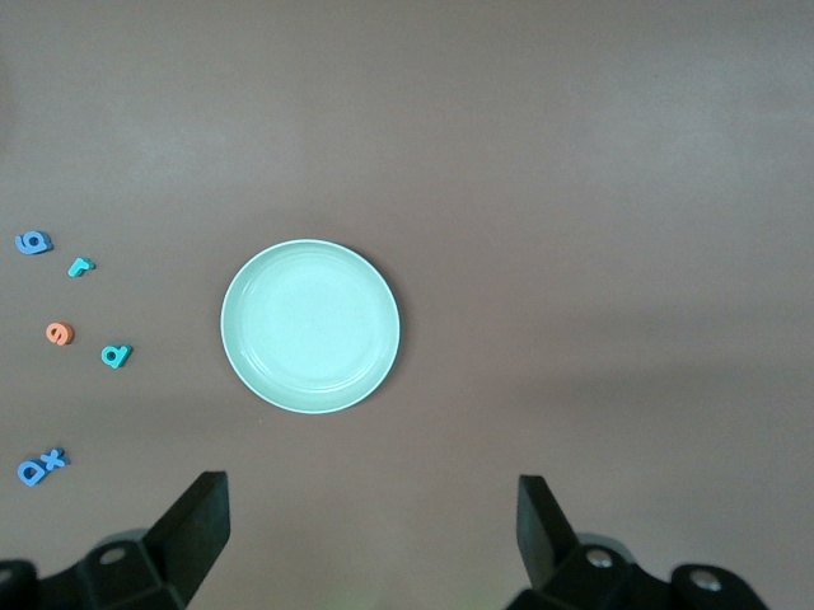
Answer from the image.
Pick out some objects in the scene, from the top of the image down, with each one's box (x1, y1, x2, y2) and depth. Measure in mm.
- blue letter: [15, 230, 52, 254], 558 mm
- turquoise plate: [221, 240, 399, 414], 566 mm
- blue letter: [67, 258, 95, 277], 556 mm
- orange letter: [46, 323, 74, 346], 574 mm
- blue letter: [100, 346, 132, 369], 583 mm
- blue letter: [41, 447, 70, 471], 606 mm
- blue letter: [18, 461, 47, 487], 609 mm

